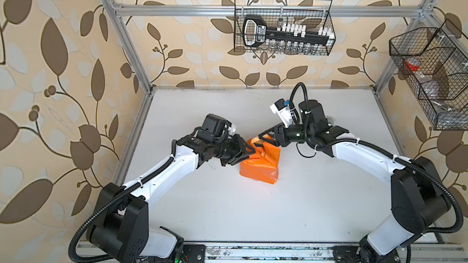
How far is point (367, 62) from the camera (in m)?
1.135
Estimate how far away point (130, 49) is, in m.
1.064
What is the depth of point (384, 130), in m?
1.073
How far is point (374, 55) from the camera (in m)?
1.102
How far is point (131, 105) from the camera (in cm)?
105.8
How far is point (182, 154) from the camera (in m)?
0.572
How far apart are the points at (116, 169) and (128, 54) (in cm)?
50.4
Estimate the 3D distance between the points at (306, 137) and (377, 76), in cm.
73.5
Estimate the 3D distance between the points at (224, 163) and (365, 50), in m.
0.819
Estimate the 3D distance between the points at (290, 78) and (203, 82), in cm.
44.4
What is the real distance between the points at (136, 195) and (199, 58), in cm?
79.0
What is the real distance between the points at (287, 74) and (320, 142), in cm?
61.3
